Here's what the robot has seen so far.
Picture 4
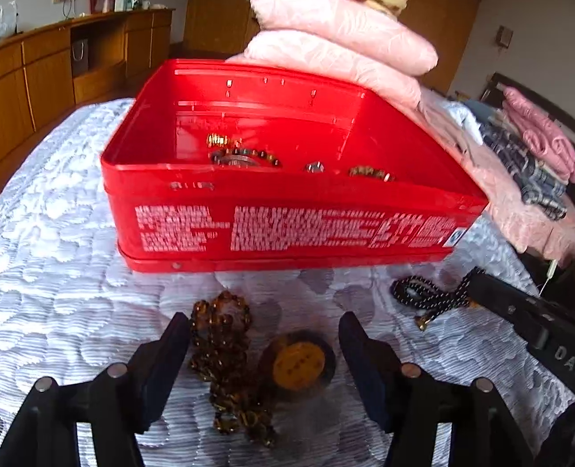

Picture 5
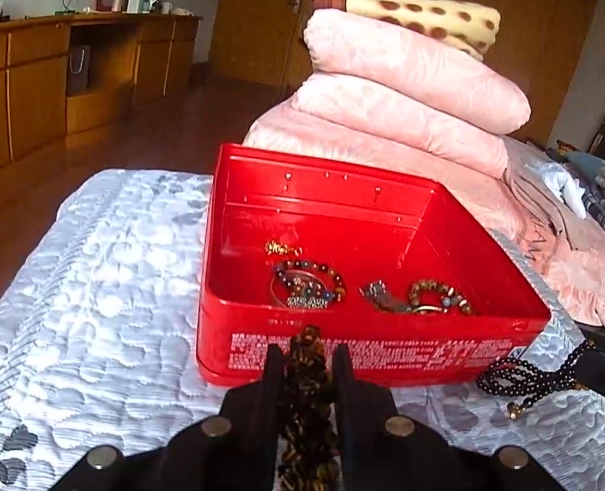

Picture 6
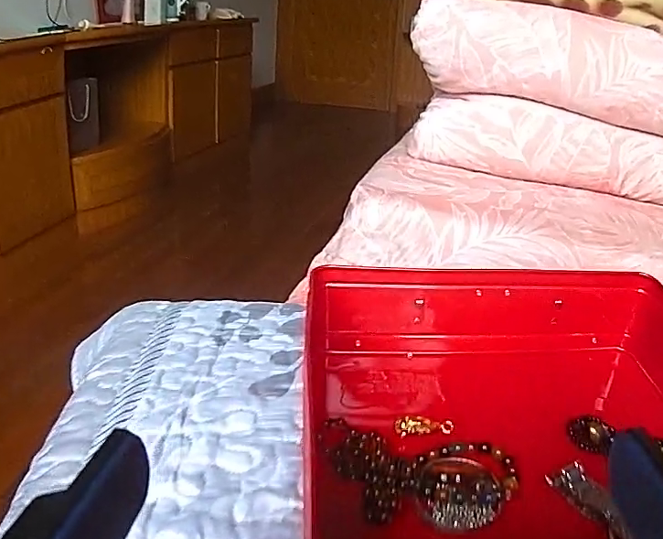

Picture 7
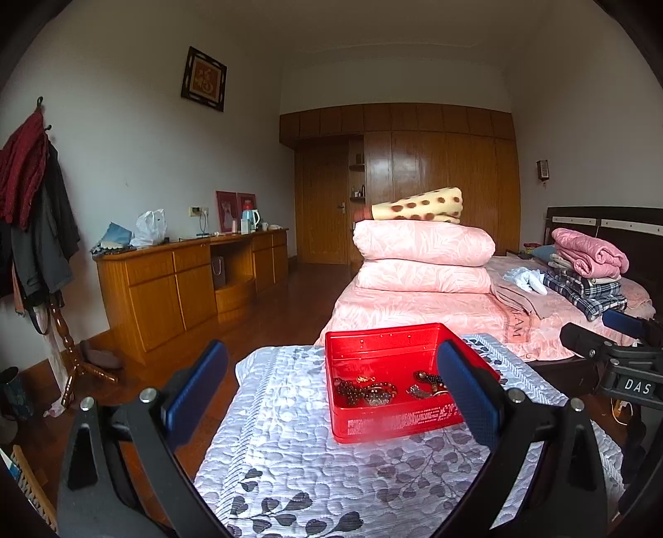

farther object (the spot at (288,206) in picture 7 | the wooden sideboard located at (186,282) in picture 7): The spot at (288,206) in picture 7.
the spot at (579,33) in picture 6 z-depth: 82.9cm.
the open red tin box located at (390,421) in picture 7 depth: 27.8cm.
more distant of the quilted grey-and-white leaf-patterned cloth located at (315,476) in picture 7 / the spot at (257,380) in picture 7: The spot at (257,380) in picture 7.
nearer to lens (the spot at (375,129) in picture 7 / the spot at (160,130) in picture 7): The spot at (160,130) in picture 7.
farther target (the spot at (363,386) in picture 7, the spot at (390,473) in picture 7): The spot at (363,386) in picture 7.
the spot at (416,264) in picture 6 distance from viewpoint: 81.8cm.
